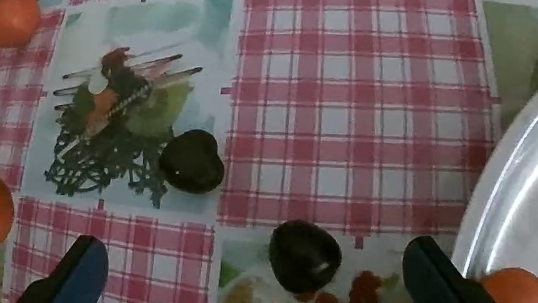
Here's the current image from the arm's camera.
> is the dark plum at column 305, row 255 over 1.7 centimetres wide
yes
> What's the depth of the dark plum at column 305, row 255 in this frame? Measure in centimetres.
I'd estimate 12.9 centimetres.
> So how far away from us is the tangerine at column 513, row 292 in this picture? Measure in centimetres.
It's about 10.3 centimetres away.
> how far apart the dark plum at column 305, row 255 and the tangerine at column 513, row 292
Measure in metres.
Around 0.078 metres.
